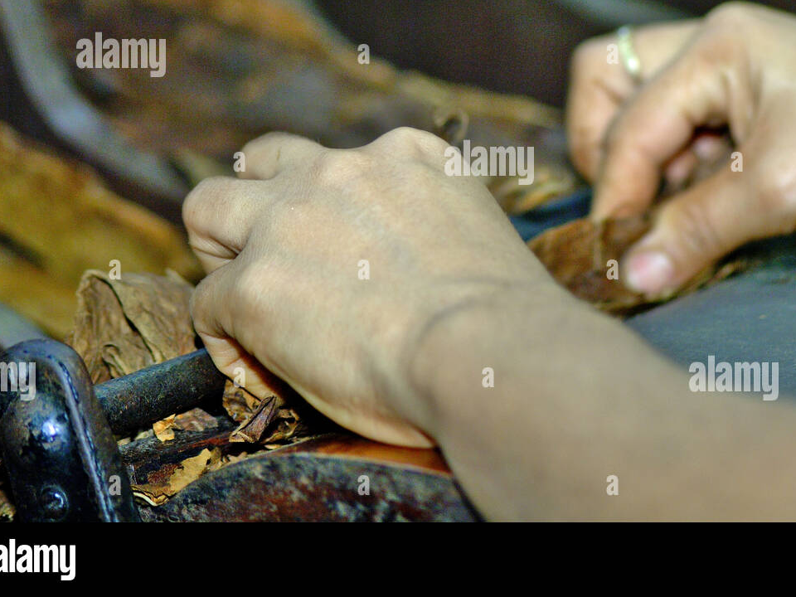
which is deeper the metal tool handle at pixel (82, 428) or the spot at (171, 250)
spot at (171, 250)
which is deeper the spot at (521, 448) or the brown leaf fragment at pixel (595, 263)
brown leaf fragment at pixel (595, 263)
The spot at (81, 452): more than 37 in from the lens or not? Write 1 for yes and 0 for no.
0
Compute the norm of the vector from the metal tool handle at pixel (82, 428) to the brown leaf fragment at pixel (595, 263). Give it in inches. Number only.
9.6
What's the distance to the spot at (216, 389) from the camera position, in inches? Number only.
20.1
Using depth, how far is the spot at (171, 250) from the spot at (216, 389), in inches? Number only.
10.8
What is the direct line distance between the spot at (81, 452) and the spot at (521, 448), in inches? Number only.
5.1
